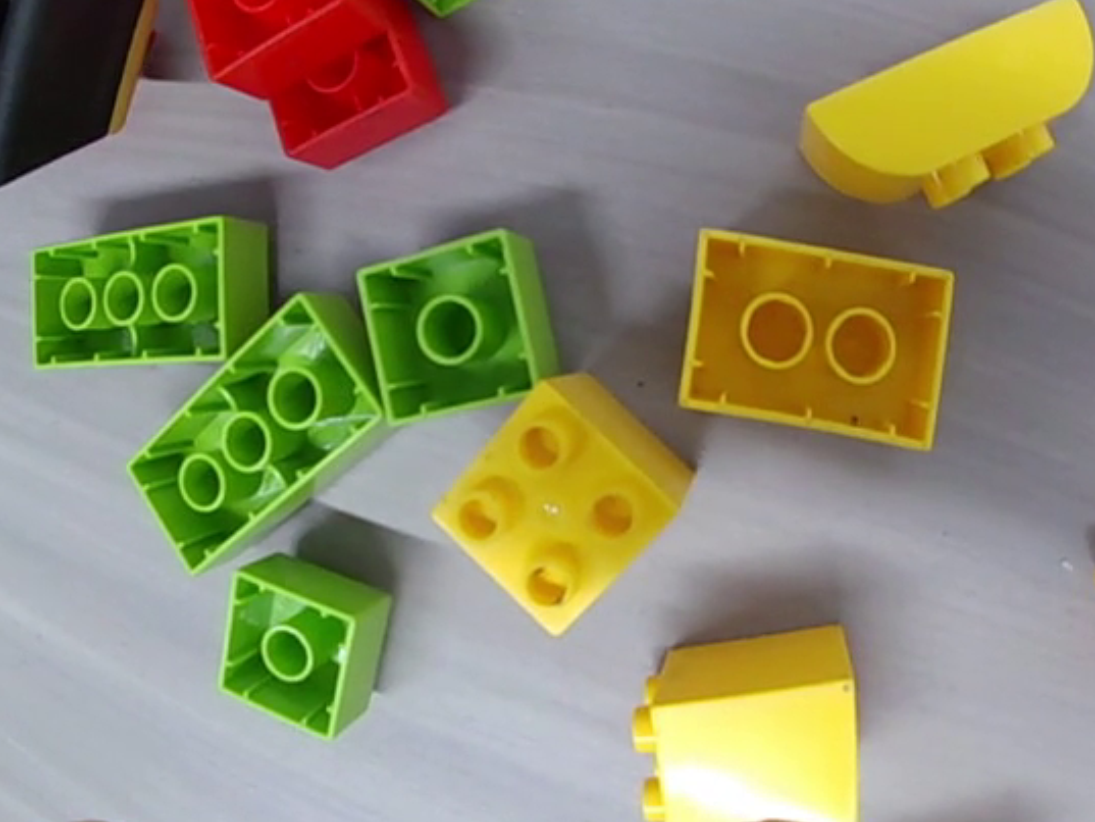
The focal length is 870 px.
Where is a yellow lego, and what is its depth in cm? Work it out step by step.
Location: (574, 488)
Opposite edges: (496, 435), (631, 562)
Size in pixels = √((631 − 496)² + (562 − 435)²) = 185 px
Actual size ≈ 3.1 cm
Depth = focal length × actual size ÷ size in pixels = 870 × 3.1 ÷ 185 = 14.6 cm
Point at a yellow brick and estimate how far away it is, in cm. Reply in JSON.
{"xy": [745, 725], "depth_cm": 14.3}
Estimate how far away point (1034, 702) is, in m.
0.149
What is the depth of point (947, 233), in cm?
14.7
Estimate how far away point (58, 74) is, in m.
0.152
